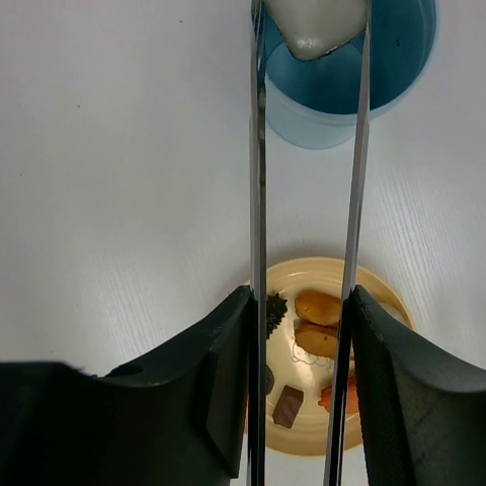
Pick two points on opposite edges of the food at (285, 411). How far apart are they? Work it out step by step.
Physical size ~ 3.8 cm
Edges: (280, 424), (295, 389)
Size in pixels = sqrt((295 - 280)**2 + (424 - 389)**2) = 38 px
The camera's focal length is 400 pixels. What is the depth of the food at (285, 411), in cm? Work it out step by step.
Depth = focal length * physical size / size in pixels = 400 * 3.8 / 38 = 40.0 cm
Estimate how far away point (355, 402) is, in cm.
38.3
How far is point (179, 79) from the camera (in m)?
0.359
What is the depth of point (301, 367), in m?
0.395
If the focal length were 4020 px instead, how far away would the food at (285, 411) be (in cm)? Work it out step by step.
Depth = focal length * physical size / size in pixels = 4020 * 3.8 / 38 = 402.0 cm
